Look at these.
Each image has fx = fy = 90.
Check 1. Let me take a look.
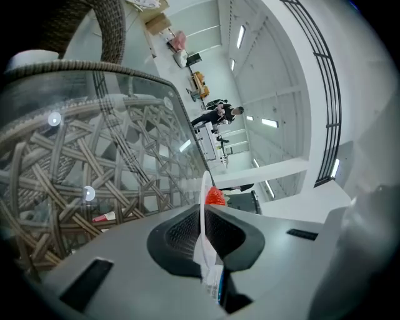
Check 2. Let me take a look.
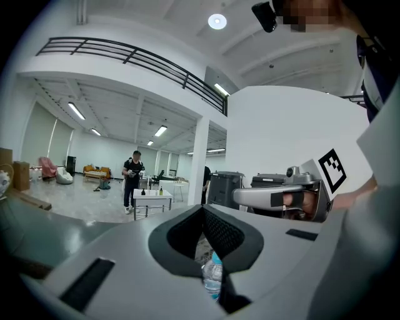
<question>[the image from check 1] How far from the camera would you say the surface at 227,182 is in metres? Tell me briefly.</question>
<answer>Close to 1.72 m.</answer>
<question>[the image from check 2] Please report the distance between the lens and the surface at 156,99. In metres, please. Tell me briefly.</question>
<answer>Roughly 1.55 m from the viewpoint.</answer>
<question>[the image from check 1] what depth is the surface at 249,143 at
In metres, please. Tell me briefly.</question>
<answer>5.63 m from the camera.</answer>
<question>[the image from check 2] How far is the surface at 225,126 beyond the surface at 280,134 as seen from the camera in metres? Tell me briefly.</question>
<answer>Approximately 1.02 m.</answer>
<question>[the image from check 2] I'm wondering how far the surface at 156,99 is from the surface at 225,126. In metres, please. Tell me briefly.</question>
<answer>About 1.87 m apart.</answer>
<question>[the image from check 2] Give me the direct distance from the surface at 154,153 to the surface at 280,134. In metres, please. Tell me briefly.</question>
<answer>Around 6.08 m.</answer>
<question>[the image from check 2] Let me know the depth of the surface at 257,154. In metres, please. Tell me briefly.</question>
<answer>The depth is 1.89 m.</answer>
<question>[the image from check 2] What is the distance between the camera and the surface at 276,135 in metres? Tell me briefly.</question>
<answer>I'd estimate 1.63 m.</answer>
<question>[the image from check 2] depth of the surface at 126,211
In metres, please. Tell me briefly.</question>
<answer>1.70 m from the camera.</answer>
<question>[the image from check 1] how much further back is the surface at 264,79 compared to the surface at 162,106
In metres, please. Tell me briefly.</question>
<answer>Something like 1.94 m.</answer>
